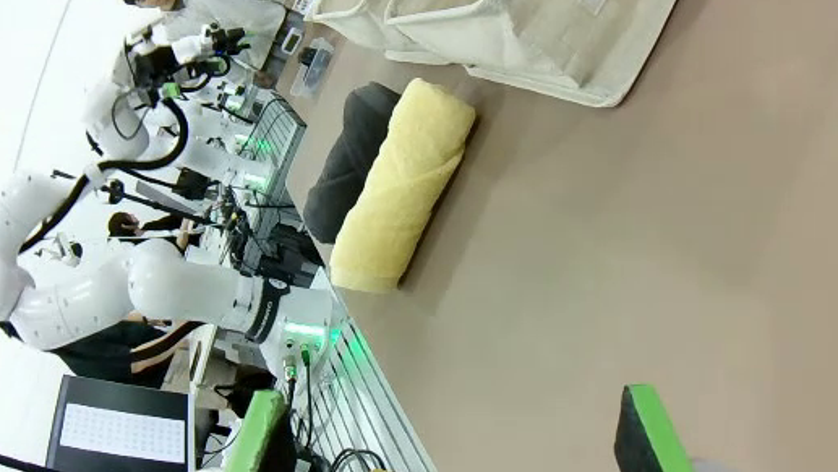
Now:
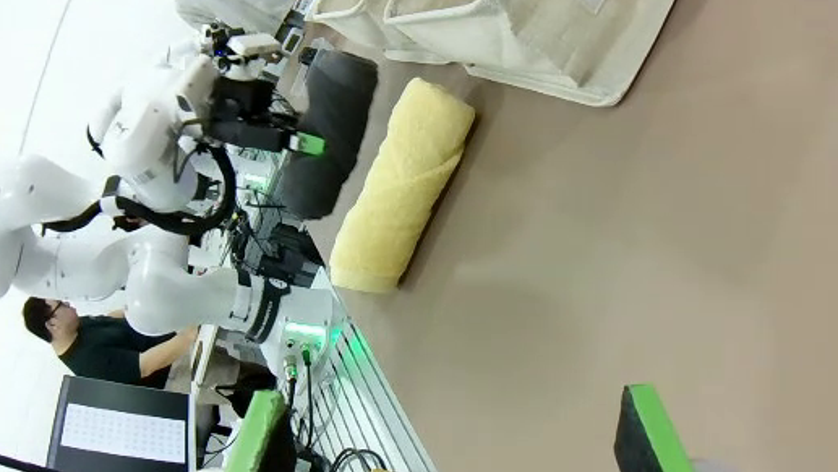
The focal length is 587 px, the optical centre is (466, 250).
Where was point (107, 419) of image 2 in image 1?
[107, 419]
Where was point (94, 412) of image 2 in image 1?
[94, 412]
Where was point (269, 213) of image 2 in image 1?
[268, 213]
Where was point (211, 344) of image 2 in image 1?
[210, 344]
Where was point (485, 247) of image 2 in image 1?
[485, 247]
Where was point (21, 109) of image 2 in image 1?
[21, 108]
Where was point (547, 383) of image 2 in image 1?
[547, 384]
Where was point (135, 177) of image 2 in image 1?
moved
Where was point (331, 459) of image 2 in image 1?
[330, 460]
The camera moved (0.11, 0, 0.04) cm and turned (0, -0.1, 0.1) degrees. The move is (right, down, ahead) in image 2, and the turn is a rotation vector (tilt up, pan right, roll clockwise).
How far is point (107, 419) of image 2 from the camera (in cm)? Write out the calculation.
Same point in image 1: (107, 419)
Lens distortion: too large to triangulate
Depth ≈ 115.9 cm
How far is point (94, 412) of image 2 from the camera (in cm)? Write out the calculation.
Same point in image 1: (94, 412)
Lens distortion: too large to triangulate
Depth ≈ 115.6 cm
